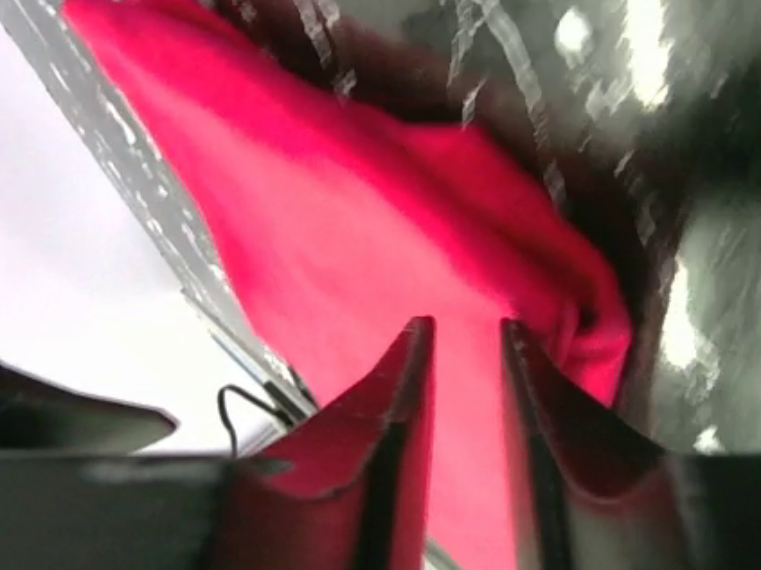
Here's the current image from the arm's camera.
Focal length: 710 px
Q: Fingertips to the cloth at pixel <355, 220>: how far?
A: around 1.8 inches
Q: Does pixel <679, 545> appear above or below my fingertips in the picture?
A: below
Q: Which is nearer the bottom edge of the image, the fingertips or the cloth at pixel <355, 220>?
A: the fingertips
